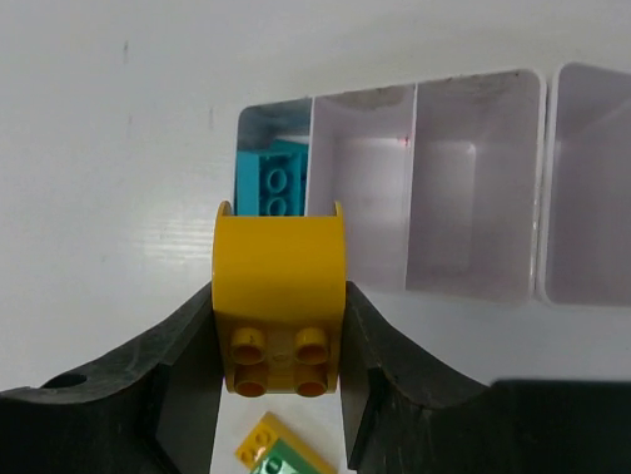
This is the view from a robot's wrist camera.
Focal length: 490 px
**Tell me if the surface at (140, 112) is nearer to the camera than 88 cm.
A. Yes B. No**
A

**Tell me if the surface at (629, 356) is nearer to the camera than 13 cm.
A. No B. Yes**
A

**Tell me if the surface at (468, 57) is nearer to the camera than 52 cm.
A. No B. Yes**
B

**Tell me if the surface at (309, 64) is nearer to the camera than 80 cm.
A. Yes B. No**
A

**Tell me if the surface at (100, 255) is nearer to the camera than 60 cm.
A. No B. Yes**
B

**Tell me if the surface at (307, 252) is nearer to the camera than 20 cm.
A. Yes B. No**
A

